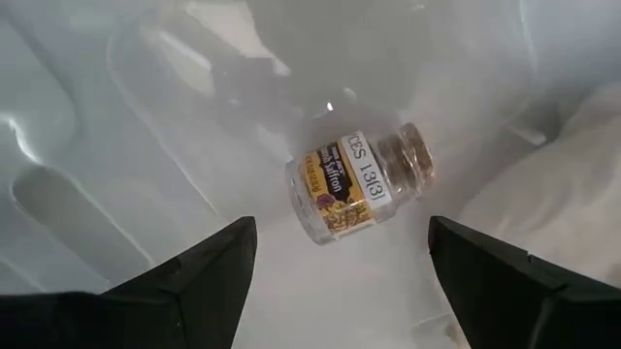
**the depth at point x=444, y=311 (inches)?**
about 7.8 inches

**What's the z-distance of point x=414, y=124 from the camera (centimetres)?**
about 15.2 centimetres

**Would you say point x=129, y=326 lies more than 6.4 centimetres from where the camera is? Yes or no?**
no

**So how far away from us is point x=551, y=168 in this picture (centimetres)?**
about 13.1 centimetres

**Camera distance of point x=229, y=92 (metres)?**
about 0.143 metres

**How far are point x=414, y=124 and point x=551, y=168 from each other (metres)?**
about 0.059 metres

